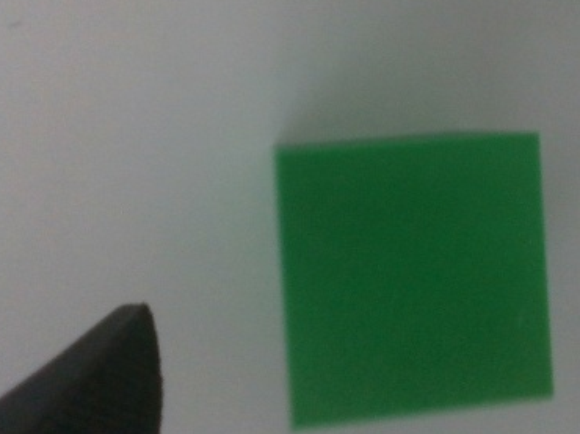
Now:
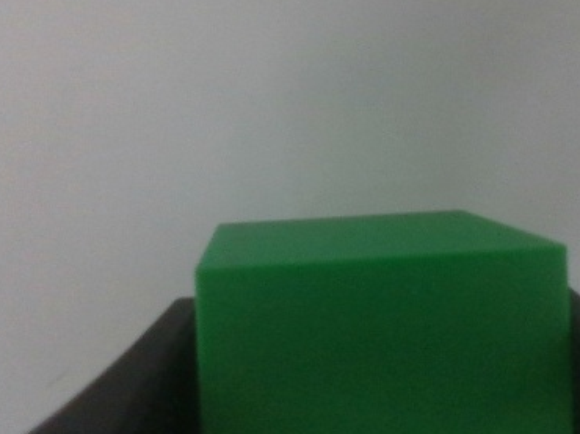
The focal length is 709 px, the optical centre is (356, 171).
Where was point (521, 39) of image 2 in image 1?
[523, 56]
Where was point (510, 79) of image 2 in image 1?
[512, 92]
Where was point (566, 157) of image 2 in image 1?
[564, 165]
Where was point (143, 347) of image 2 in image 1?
on the gripper
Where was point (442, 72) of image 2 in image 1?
[450, 86]
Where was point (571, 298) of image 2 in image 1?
on the gripper
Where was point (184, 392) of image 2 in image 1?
on the gripper
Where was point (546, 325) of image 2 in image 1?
on the gripper
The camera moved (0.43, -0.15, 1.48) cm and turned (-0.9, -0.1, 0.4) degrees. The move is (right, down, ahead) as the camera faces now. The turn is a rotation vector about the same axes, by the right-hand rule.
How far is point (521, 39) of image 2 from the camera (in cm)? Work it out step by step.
In image 1: (523, 56)
Lens distortion: small
Without the rotation = (523, 56) rotated by (0.9, 0.1, -0.4) degrees = (524, 43)
Disparity in y = 43 − 39 = 4 px, too small to triangulate
Depth ≈ 18.2 cm
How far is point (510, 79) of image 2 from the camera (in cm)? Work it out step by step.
In image 1: (512, 92)
Lens distortion: small
Without the rotation = (512, 92) rotated by (0.9, 0.1, -0.4) degrees = (513, 80)
Disparity in x = 513 − 510 = 3 px, too small to triangulate
Depth ≈ 18.2 cm
